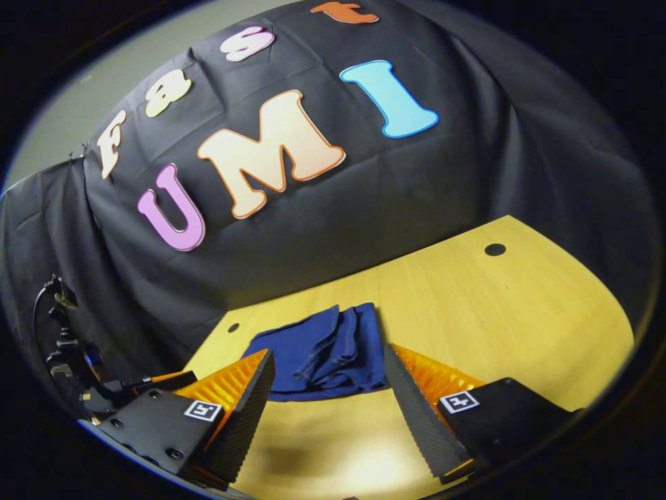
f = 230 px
The z-distance from the camera to the jeans at (326, 347) is 39.1 cm.
Relative to the camera, the yellow wooden table at (506, 312) sits at a depth of 31.7 cm.
From where the picture was taken, point (150, 164) is about 59.0 cm away.
Of the two, point (339, 248) and point (244, 397), the one nearest the camera is point (244, 397).
Point (375, 122) lies at roughly 51.5 cm from the camera.
From the jeans at (326, 347) to the yellow wooden table at (506, 312) it is 36.5 cm.
Point (192, 245) lies at roughly 73.8 cm from the camera.
